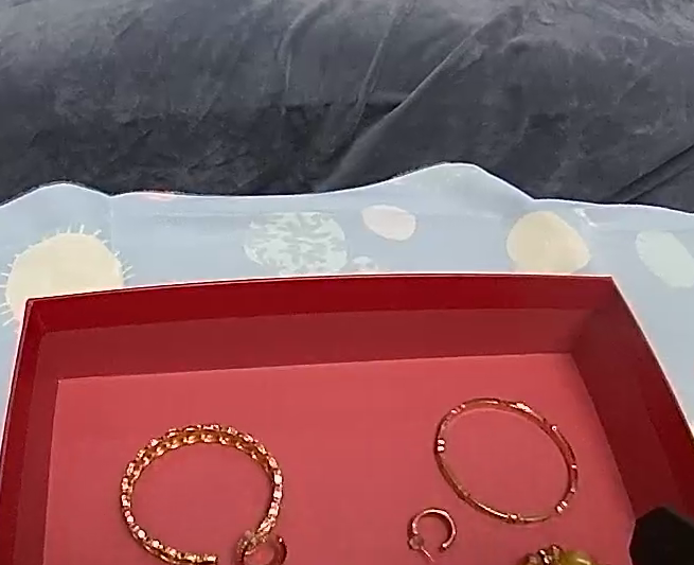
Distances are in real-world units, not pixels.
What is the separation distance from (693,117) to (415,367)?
808 mm

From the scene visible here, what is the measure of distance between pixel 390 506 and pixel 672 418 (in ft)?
0.377

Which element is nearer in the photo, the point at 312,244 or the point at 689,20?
the point at 312,244

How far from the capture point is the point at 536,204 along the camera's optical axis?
36.3 cm

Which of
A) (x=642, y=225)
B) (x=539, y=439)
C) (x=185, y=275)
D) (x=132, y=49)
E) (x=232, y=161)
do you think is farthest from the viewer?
(x=232, y=161)

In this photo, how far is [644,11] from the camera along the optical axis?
87.6cm

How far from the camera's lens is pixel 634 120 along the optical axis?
83.1cm

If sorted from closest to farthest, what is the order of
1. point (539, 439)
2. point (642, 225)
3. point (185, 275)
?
point (539, 439) < point (185, 275) < point (642, 225)

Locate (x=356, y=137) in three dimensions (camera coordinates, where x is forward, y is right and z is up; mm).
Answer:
(773, 15, 175)

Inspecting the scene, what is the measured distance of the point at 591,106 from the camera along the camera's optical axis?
0.813 meters

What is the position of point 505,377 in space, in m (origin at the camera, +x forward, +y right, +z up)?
(0.282, 0.071, -0.039)

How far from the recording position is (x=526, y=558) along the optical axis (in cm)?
21.7

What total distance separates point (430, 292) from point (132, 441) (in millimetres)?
130

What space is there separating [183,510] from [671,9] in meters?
1.052

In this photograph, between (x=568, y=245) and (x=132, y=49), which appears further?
(x=132, y=49)

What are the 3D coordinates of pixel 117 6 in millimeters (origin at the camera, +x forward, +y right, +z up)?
(683, -246, 333)

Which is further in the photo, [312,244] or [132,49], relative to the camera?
[132,49]

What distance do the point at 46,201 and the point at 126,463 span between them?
173 millimetres

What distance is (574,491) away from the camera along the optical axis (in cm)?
24.4

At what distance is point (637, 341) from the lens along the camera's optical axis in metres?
0.248

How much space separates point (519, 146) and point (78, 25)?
0.555m

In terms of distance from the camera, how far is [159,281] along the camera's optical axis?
0.990 ft

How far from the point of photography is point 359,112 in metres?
0.753
